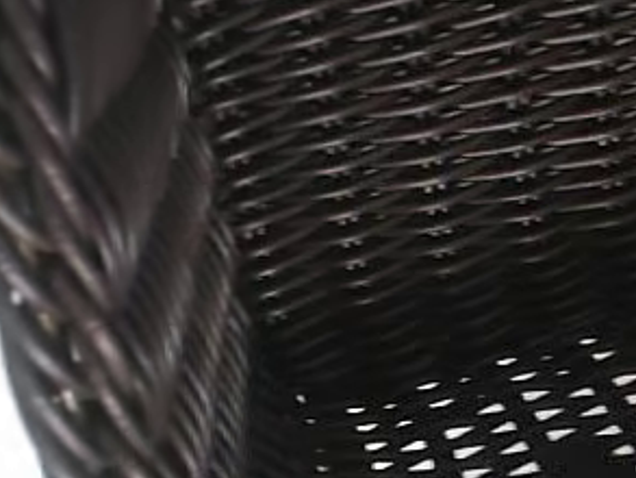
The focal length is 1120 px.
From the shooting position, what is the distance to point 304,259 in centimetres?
24.1

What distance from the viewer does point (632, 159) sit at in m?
0.25

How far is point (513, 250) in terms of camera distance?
0.818 feet

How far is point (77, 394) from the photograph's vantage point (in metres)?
0.14

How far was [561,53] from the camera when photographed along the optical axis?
237 millimetres

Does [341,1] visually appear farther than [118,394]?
Yes

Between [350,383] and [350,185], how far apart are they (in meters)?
0.05

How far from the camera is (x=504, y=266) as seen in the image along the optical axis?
0.822 ft

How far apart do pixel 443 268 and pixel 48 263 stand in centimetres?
13.2

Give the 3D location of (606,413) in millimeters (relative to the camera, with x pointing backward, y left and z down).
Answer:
(-253, -64, 39)

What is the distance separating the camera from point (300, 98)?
0.754 feet

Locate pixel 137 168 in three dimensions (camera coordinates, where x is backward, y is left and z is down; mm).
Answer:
(-160, 26, -10)

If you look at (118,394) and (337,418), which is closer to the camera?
(118,394)

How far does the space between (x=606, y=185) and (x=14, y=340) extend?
6.10 inches

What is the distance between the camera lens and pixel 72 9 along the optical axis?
0.13m

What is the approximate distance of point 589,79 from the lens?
0.24 meters

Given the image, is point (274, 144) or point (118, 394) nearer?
point (118, 394)

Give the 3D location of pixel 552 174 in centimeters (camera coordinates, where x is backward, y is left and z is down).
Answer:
(-24.6, -5.1, -1.4)

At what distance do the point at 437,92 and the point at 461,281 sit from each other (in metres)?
0.04

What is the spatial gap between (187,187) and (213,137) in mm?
28

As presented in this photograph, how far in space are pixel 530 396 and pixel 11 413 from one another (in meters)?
0.12
